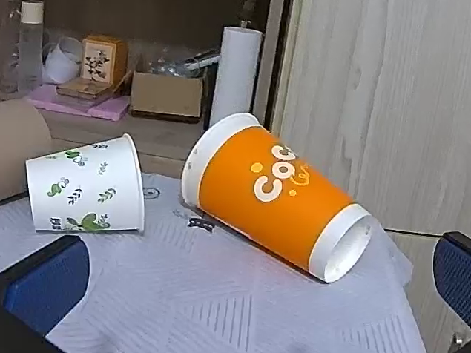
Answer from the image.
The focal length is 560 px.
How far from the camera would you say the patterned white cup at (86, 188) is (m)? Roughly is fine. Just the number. 0.37
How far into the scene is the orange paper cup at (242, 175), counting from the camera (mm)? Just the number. 410
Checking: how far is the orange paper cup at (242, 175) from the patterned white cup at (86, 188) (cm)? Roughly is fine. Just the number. 11
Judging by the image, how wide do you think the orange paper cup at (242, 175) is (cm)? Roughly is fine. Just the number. 7
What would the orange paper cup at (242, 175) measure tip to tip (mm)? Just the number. 152
